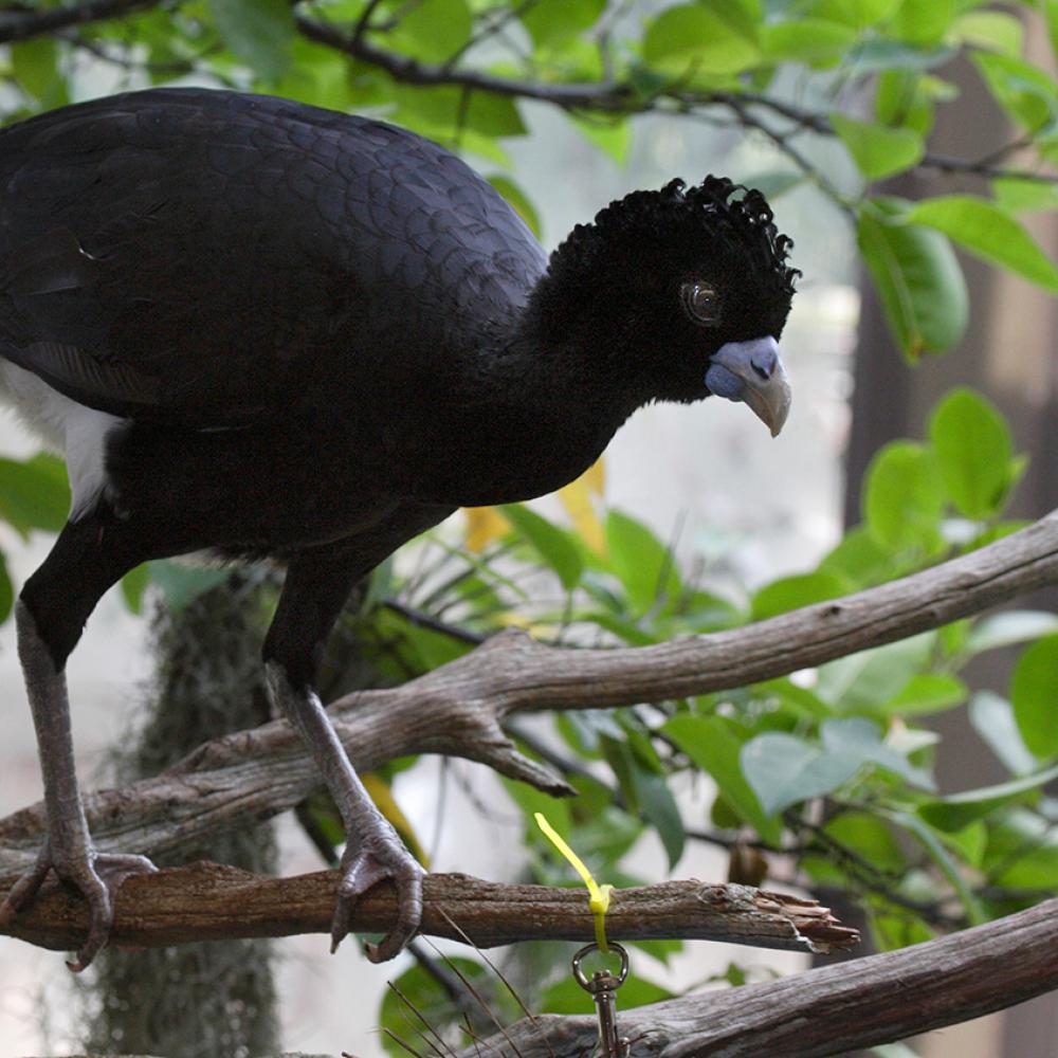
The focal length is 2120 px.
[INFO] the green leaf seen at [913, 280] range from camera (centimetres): 114.0
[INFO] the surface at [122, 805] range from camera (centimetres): 97.1
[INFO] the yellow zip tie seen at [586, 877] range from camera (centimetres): 75.2
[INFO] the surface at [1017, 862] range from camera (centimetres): 121.0
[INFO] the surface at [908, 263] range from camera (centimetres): 113.9
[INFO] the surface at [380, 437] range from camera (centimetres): 90.3
